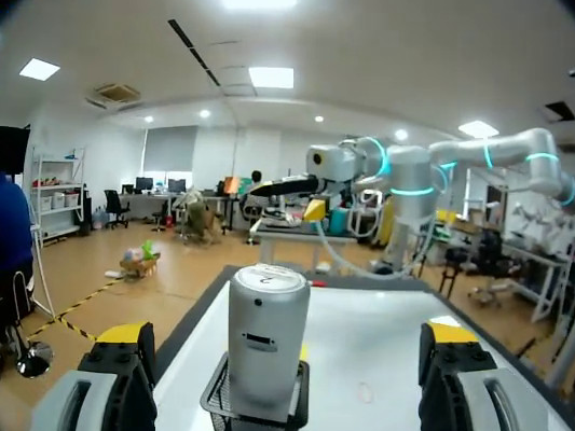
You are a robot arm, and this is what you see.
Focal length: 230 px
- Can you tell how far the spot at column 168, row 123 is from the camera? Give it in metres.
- around 4.640 m
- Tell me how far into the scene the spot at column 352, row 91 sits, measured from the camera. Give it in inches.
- around 118.8 in
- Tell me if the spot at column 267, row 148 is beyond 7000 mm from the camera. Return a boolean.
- false
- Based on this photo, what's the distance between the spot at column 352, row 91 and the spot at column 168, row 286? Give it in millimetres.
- around 3539 mm
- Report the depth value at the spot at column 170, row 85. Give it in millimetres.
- around 2916 mm
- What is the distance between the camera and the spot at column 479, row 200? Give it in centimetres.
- around 360.3 cm
